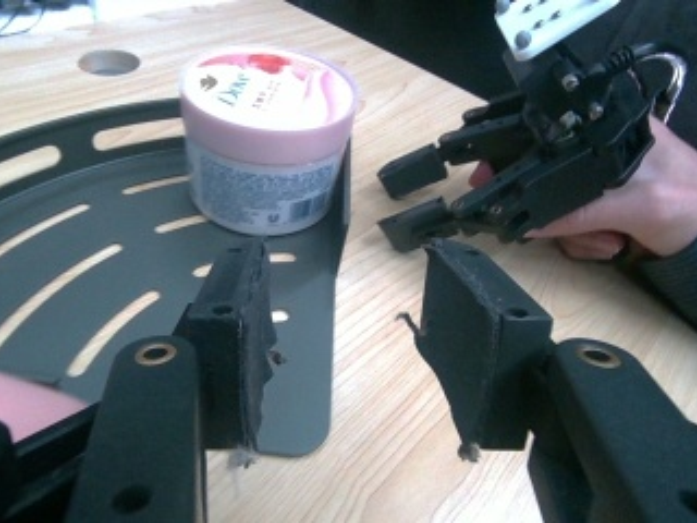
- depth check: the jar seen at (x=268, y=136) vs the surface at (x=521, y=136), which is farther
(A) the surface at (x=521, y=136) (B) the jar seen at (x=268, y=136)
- A
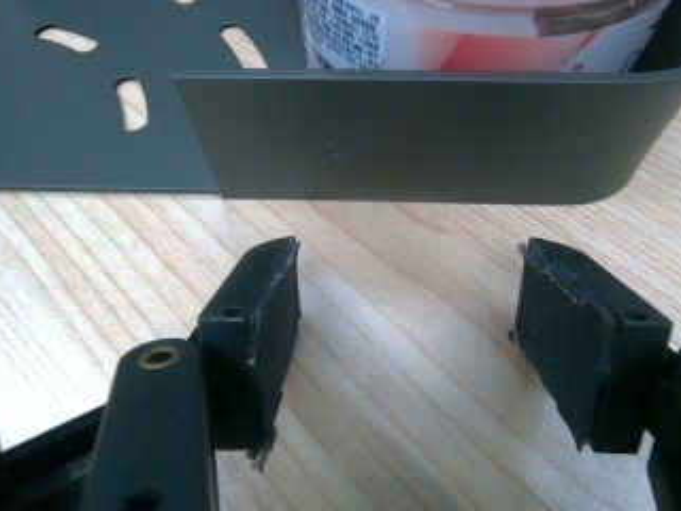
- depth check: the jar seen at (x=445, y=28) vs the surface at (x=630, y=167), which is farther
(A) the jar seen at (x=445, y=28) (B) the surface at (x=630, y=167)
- B
